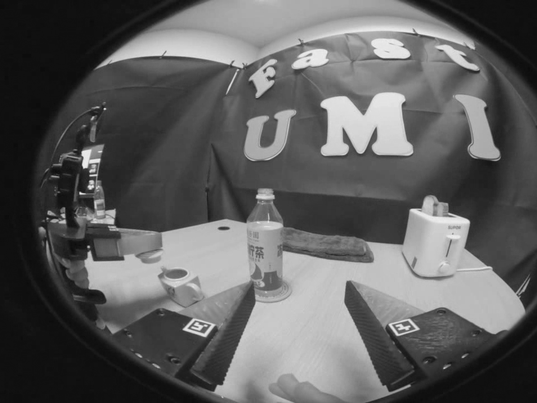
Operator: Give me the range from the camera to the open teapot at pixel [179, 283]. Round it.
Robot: about 23 cm
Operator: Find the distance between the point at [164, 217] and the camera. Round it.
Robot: about 104 cm
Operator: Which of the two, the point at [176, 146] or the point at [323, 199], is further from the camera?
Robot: the point at [176, 146]
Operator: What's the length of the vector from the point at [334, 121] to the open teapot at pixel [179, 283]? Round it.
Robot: about 78 cm
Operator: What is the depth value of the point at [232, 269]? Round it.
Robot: about 41 cm
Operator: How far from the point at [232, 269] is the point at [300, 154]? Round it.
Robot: about 59 cm
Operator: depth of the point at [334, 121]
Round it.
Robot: about 64 cm
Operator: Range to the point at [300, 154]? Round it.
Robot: about 76 cm
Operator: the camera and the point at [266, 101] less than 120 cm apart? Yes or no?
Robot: yes
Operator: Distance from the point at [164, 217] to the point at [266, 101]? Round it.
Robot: about 104 cm
